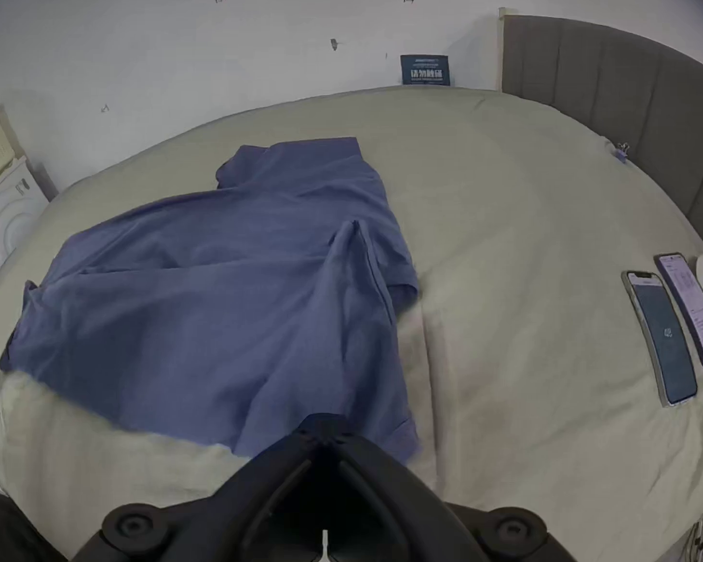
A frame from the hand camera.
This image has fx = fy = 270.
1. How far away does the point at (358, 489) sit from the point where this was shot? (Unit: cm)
6cm
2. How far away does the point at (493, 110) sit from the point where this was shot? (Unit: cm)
51cm
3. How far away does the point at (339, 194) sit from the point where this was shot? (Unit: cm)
29cm
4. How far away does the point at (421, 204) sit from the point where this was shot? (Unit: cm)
28cm
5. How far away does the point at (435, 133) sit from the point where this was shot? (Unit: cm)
41cm
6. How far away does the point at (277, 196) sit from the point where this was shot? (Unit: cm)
30cm
